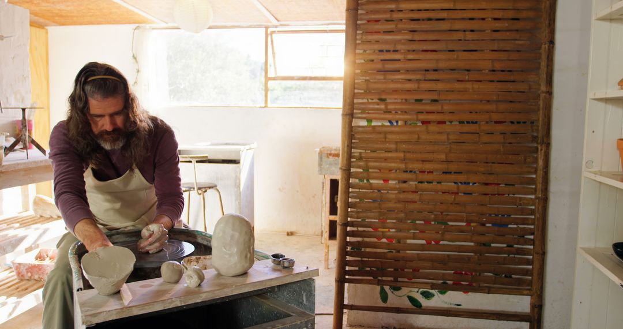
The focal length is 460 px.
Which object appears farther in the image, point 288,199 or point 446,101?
point 288,199

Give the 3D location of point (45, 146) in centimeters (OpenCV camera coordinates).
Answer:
(-312, -21, 539)

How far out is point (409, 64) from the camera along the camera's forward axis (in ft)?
7.78

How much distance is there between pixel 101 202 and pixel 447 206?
1.78 metres

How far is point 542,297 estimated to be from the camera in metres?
2.46

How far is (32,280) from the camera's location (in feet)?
11.7

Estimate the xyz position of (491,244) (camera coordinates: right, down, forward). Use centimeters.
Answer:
(99, 44, 254)

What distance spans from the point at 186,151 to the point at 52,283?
9.50 ft

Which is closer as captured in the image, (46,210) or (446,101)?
(446,101)

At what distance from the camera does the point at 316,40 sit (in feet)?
16.8

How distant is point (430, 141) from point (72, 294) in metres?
1.80

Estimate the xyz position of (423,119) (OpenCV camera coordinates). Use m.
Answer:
(0.58, -0.23, 2.40)

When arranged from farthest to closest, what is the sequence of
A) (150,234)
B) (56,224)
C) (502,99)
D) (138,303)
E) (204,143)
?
1. (204,143)
2. (56,224)
3. (502,99)
4. (150,234)
5. (138,303)

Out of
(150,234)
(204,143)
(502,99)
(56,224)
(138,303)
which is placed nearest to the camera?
(138,303)

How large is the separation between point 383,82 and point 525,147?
0.80 m

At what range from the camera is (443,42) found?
235 cm

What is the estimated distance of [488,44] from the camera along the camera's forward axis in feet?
7.61

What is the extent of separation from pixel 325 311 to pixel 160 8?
3.27 metres

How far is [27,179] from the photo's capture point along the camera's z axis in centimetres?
343

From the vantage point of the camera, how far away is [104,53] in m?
5.42

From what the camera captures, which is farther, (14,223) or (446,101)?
(14,223)

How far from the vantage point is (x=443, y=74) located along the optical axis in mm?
2367

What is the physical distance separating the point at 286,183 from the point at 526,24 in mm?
3405
